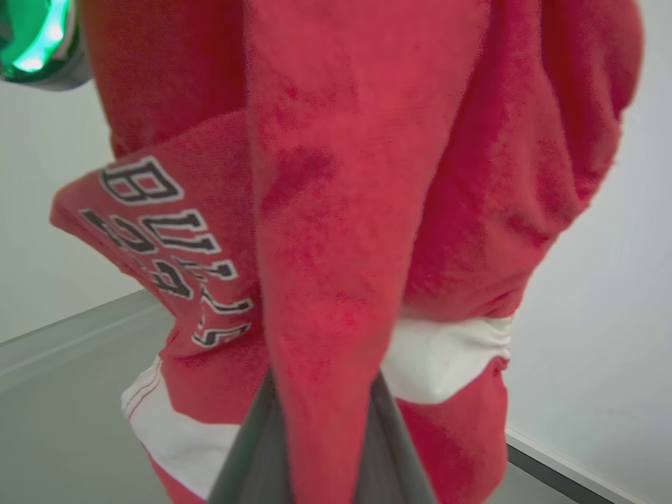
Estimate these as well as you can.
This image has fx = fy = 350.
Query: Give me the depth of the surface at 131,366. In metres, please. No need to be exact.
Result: I'd say 0.77 metres.
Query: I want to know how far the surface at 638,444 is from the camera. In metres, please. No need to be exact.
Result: Its depth is about 0.51 metres.
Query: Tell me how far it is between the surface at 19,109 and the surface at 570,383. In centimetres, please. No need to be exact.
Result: Approximately 99 centimetres.
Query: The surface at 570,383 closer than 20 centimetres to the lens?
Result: no
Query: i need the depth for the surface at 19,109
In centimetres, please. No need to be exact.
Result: I'd say 52 centimetres.
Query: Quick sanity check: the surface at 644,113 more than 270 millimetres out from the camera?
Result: yes
